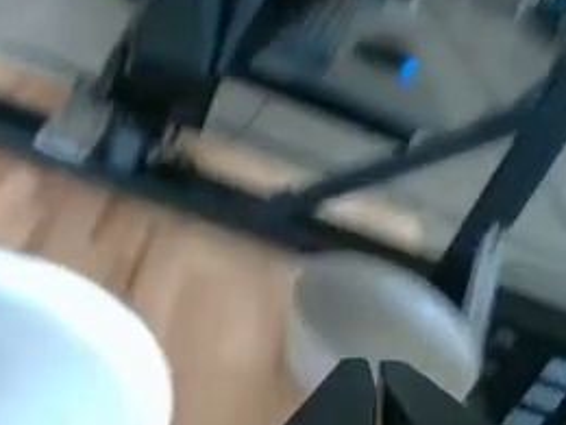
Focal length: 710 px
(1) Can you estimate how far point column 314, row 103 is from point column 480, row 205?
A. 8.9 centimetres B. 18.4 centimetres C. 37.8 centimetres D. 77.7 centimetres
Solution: C
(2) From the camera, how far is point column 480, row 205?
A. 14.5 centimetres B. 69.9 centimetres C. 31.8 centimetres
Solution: B
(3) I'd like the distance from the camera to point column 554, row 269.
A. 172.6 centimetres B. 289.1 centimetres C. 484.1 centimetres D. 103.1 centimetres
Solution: B
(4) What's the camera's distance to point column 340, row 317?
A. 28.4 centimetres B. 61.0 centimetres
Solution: B
